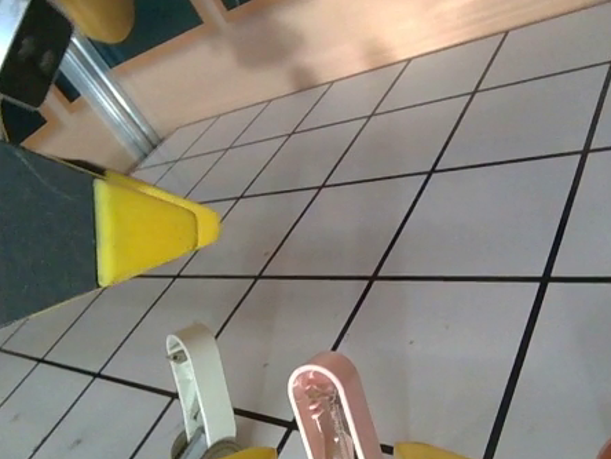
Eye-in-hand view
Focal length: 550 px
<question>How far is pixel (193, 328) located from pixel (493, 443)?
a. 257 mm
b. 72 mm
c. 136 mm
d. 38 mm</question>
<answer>c</answer>
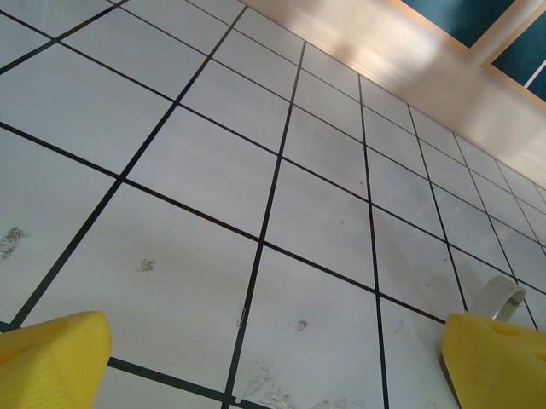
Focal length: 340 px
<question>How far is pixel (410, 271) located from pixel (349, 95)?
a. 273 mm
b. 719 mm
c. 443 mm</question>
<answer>a</answer>
